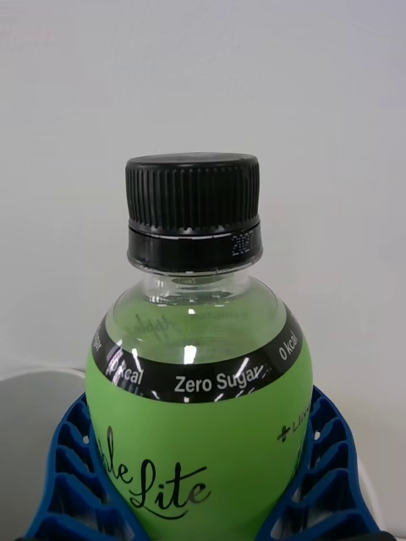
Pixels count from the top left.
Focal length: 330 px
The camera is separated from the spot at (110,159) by two hundred sixty-three millimetres.
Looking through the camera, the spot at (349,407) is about three hundred twenty-three millimetres away.
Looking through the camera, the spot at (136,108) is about two hundred forty-five millimetres away.
